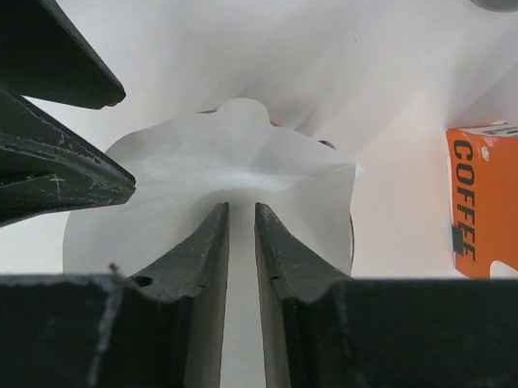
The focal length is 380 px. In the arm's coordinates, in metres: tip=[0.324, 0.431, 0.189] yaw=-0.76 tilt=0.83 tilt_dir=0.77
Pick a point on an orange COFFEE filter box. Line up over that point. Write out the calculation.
Orange COFFEE filter box: at (500, 161)
Spot straight below the gripper: (236, 177)
Offset right in the picture ≈ 0.179 m
Offset up in the picture ≈ 0.014 m
Picture right, in the arm's axes = (cos(yaw), sin(yaw)) = (cos(-0.76), sin(-0.76)) = (0.725, -0.689)
Picture up, in the arm's axes = (-sin(yaw), cos(yaw)) = (0.689, 0.725)
Move = offset right · picture right + offset up · picture up = 0.179 · (0.725, -0.689) + 0.014 · (0.689, 0.725) = (0.139, -0.113) m
Target = tip + move = (0.324, 0.431) + (0.139, -0.113) = (0.463, 0.318) m
Length of the move = √(0.139² + (-0.113)²) = 0.179 m
Lined up before the move (within 0.02 m)? 0.179 ≥ 0.02, so no
